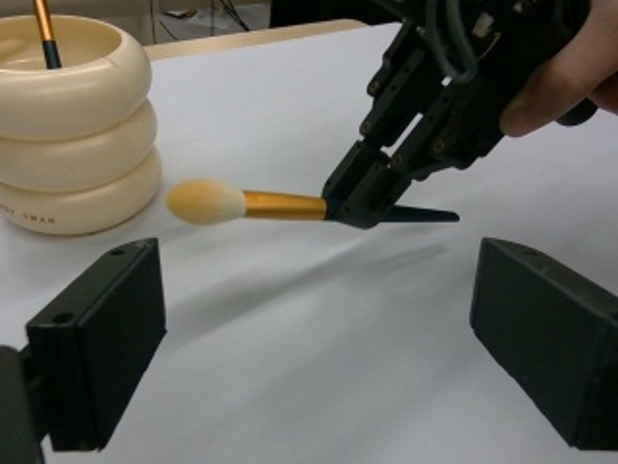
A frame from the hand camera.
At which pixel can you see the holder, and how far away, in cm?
(47, 124), 19.0 centimeters
